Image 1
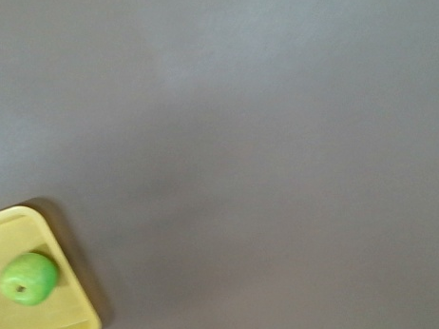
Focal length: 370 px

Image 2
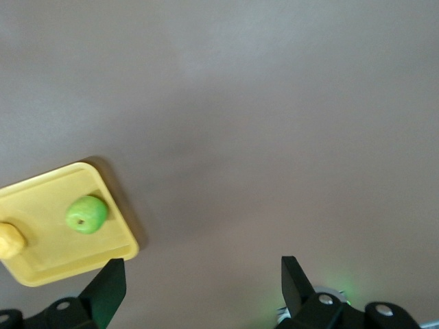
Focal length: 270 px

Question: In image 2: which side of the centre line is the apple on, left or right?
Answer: left

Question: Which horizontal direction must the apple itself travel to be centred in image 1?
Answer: right

